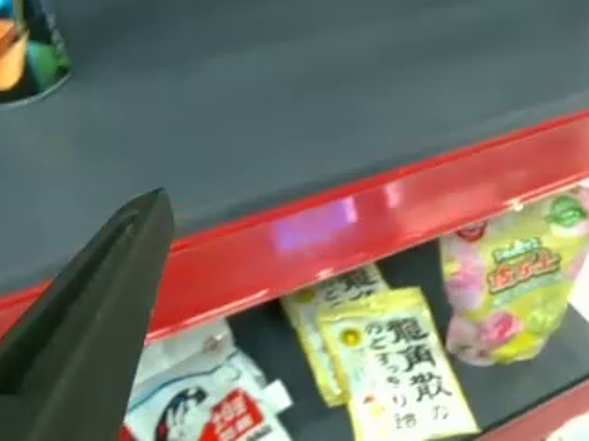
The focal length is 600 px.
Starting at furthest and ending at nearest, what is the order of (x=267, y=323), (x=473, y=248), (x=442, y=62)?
(x=267, y=323) > (x=473, y=248) > (x=442, y=62)

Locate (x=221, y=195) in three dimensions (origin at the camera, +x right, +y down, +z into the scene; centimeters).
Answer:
(-3.2, -1.1, 27.5)

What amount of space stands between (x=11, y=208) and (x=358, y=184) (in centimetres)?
15.5

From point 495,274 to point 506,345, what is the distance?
3.91 inches

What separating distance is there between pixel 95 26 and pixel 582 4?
32.9cm

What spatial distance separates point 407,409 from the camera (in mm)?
598

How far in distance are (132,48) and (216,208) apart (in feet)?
0.558

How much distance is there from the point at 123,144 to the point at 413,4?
22.5 centimetres

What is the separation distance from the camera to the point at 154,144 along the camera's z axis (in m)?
0.309

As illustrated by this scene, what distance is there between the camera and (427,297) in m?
0.714

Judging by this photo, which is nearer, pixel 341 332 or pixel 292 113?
pixel 292 113

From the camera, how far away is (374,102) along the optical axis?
12.73 inches

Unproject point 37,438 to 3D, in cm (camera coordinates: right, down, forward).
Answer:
(-3.2, 2.7, 7.7)

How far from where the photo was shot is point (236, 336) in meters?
0.703

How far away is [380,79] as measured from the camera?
0.341 metres

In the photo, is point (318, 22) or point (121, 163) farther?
point (318, 22)

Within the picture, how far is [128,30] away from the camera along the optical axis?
16.09 inches

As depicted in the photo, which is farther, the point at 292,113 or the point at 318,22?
the point at 318,22

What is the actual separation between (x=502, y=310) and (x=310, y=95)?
37.5cm

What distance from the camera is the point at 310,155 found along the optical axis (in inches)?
11.52

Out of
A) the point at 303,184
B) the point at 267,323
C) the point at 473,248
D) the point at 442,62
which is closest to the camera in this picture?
the point at 303,184

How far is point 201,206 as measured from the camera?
0.889ft

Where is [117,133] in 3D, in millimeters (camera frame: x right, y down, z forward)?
(-90, -44, 319)
